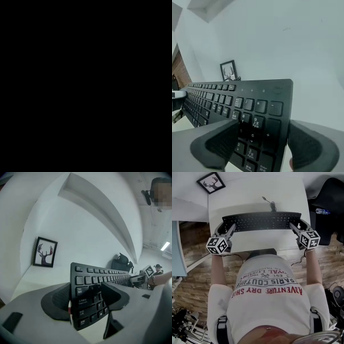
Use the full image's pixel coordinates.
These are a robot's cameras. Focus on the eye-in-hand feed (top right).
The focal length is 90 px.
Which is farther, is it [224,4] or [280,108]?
[224,4]

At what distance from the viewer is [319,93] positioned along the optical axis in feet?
1.39

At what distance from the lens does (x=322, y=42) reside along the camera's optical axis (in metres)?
0.31

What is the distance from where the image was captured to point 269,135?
95mm

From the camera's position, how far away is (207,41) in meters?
0.59

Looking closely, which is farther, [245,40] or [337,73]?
[245,40]

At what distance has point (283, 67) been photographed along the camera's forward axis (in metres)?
0.47

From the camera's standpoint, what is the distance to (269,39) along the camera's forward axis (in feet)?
1.41

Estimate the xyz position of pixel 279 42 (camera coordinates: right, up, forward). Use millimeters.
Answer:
(112, 231, 412)

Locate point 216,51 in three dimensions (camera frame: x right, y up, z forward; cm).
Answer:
(-36.2, 29.2, 66.5)

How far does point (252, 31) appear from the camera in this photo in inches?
17.61

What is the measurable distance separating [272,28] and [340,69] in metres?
0.42

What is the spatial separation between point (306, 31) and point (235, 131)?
0.46m

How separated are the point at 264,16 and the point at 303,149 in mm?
533

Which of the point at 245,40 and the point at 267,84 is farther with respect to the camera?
the point at 245,40

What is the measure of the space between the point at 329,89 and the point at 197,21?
3.407 feet

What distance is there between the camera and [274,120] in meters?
0.10
